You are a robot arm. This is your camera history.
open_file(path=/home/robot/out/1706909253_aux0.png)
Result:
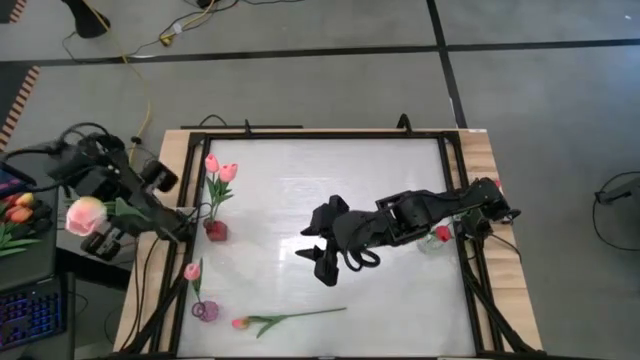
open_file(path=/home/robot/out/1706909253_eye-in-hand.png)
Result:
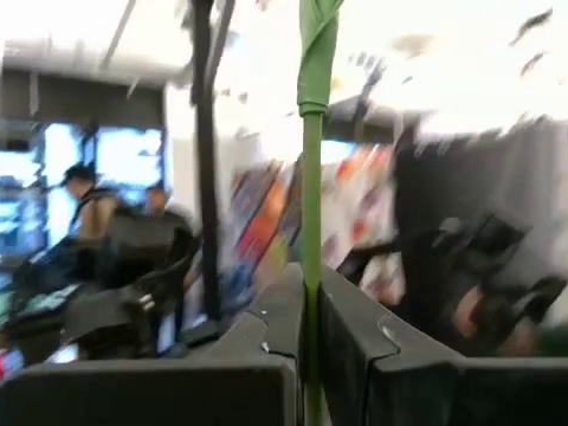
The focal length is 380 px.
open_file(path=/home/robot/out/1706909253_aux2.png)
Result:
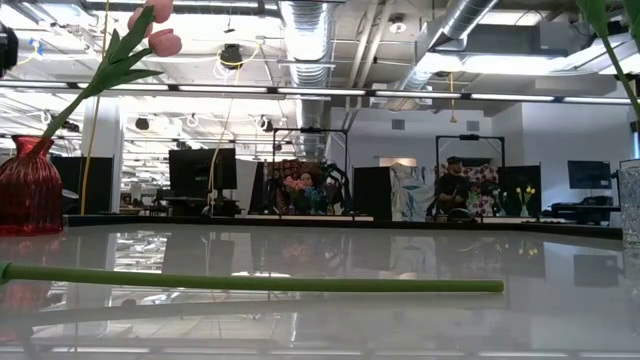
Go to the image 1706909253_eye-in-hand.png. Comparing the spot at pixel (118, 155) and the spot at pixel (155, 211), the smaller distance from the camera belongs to the spot at pixel (155, 211).
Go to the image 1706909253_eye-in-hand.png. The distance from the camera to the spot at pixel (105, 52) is 390 centimetres.
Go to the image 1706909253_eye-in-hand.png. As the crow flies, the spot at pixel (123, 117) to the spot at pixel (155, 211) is 450 centimetres.
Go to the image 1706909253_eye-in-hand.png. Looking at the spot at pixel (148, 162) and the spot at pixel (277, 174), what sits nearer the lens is the spot at pixel (277, 174).
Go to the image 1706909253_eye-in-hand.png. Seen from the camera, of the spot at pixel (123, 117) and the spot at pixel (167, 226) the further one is the spot at pixel (123, 117).
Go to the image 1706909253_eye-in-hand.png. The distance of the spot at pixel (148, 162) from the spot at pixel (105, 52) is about 124 centimetres.
